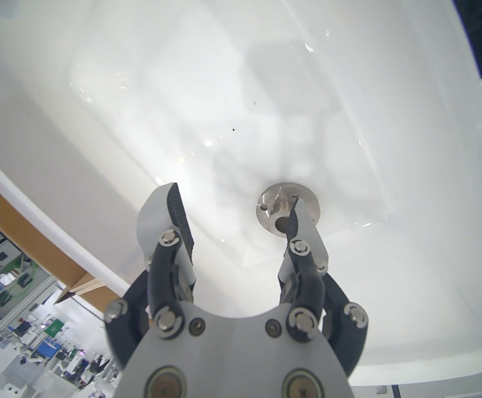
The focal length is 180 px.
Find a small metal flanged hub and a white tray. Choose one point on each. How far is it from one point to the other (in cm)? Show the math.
Small metal flanged hub: pixel (271, 209), depth ≈ 15.2 cm
White tray: pixel (263, 94), depth ≈ 12.4 cm
Difference in the image plane ≈ 8.2 cm
Depth difference = 15.2 − 12.4 = 2.8 cm
Straight-line distance = √(difference in the image plane² + depth difference²) = √(8.2² + 2.8²) = 8.7 cm
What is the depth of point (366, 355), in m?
0.266
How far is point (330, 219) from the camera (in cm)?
16.1
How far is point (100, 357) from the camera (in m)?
4.396
